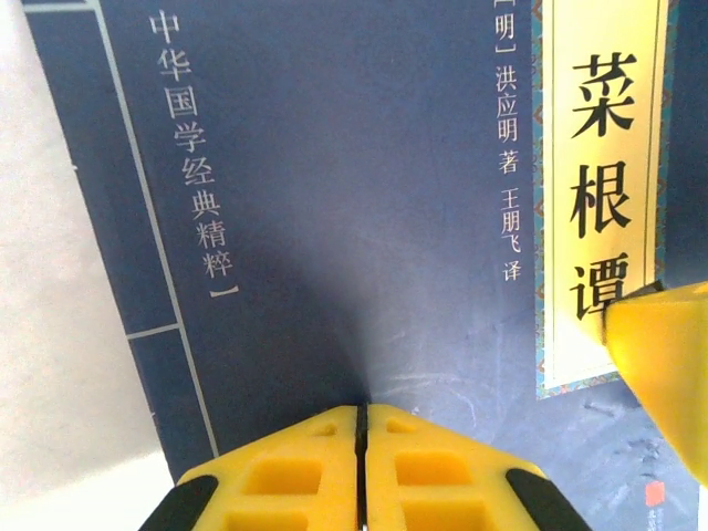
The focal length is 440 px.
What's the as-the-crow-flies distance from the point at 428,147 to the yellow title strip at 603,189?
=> About 43 mm apart.
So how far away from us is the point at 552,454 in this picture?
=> Roughly 110 mm from the viewpoint.
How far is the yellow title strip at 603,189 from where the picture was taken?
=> Looks like 95 mm.
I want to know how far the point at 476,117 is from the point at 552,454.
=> roughly 86 mm
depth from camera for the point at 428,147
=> It's 82 mm away.
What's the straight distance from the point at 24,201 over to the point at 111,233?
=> Around 14 mm.
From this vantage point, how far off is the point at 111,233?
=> Roughly 71 mm.
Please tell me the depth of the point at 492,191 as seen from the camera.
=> It's about 88 mm away.
